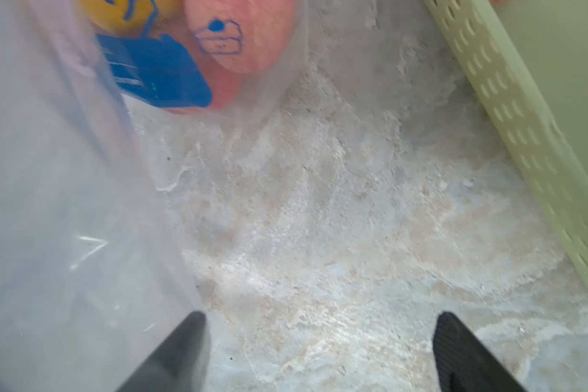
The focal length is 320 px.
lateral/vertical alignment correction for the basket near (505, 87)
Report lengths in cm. Approximately 8.9 cm right and 4.3 cm up.
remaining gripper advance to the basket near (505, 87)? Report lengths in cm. Roughly 9.3 cm ahead of the tips.
